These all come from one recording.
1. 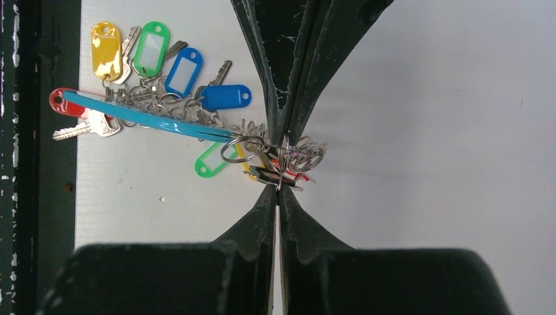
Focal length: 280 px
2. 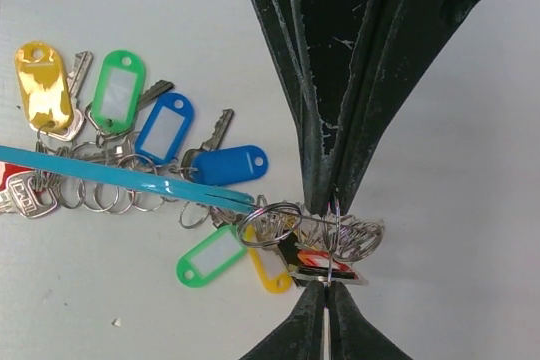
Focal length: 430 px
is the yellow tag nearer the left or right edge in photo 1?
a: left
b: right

a

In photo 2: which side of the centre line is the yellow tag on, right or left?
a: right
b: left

b

